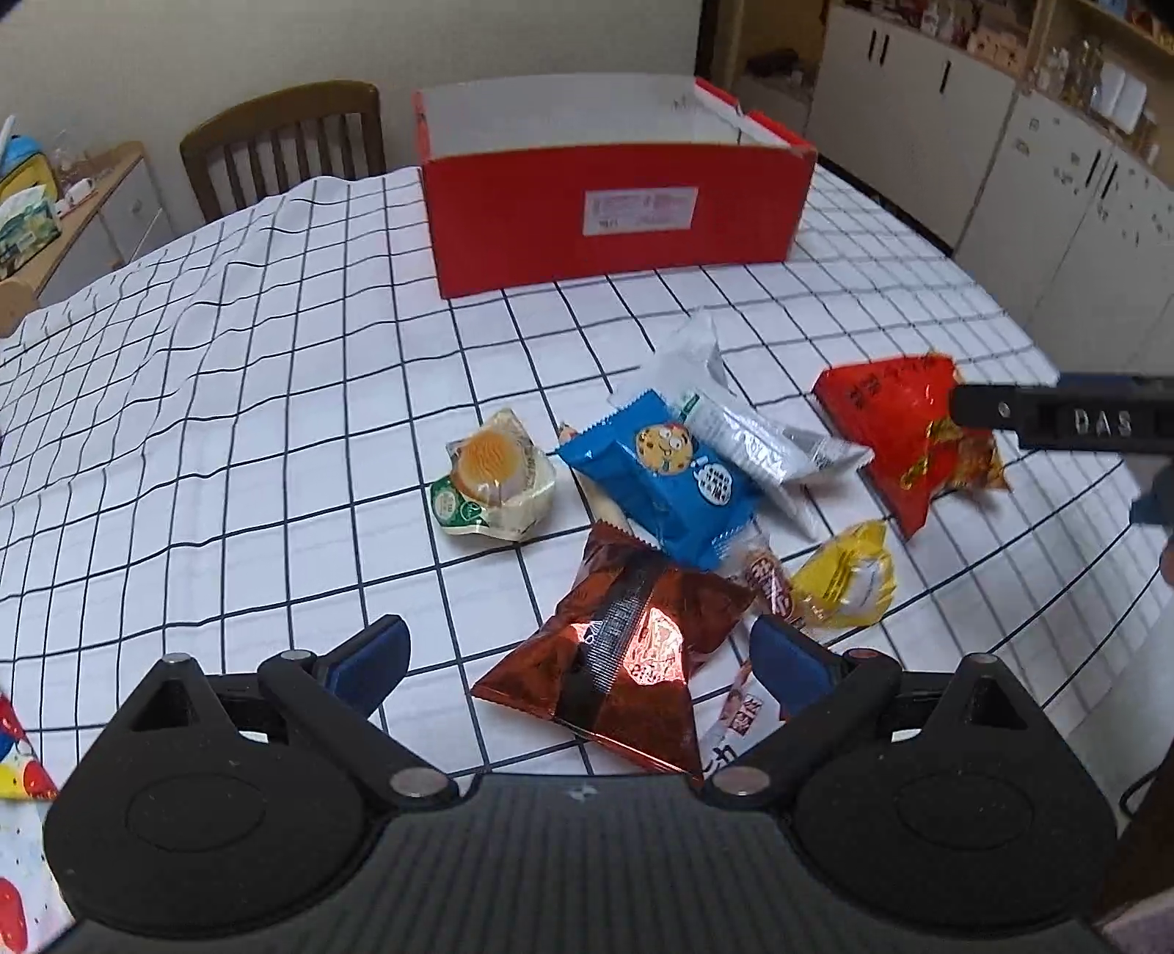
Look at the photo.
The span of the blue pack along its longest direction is 77 mm.
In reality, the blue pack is 47 mm wide.
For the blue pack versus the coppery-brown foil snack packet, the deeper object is the blue pack.
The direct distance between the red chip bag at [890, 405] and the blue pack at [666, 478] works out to 135 mm.
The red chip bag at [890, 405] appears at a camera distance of 255 mm.
